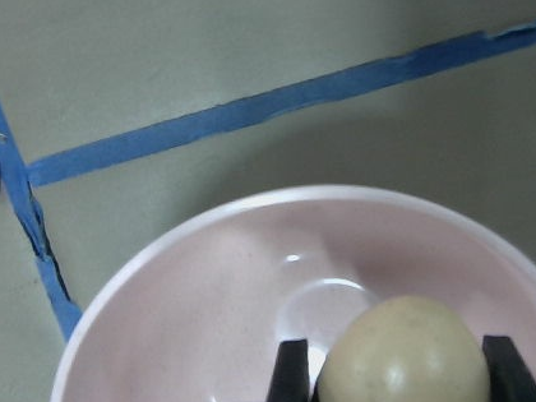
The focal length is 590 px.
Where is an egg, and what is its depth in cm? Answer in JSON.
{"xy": [402, 384], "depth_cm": 13.1}
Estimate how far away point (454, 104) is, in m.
0.213
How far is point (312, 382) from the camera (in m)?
0.195
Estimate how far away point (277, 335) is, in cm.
21.9
